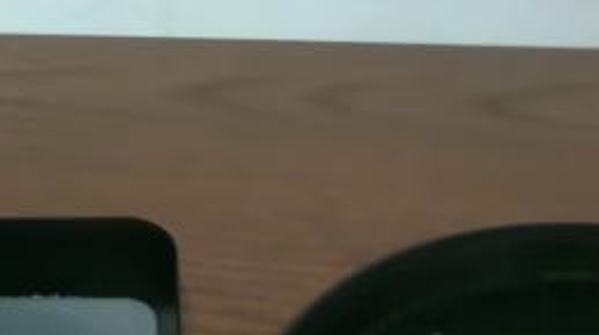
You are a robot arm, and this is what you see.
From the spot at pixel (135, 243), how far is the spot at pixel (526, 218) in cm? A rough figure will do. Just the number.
21
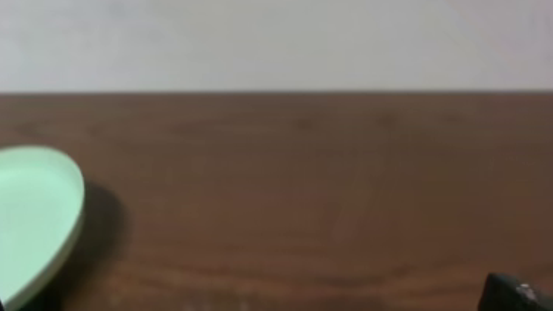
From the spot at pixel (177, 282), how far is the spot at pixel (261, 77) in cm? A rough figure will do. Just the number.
34
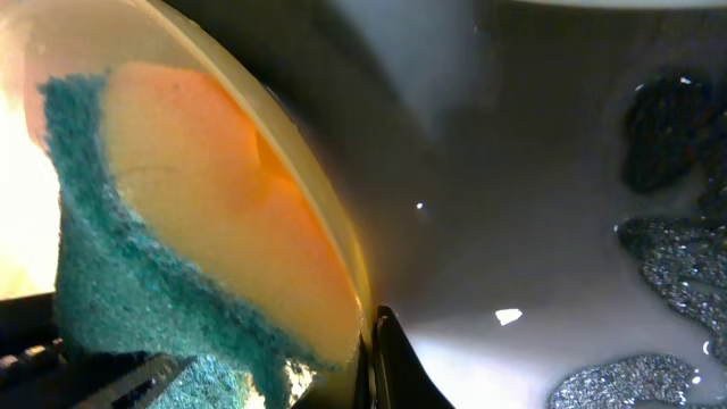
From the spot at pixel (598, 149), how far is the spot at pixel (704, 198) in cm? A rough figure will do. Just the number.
2
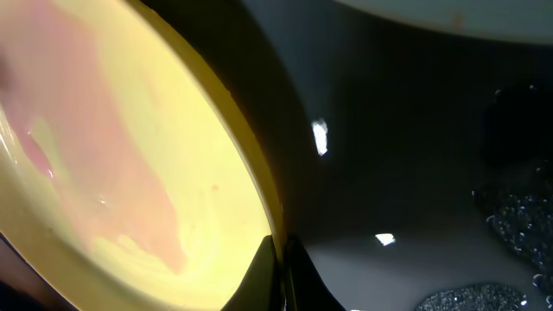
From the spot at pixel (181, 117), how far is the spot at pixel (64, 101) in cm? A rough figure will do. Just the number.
6
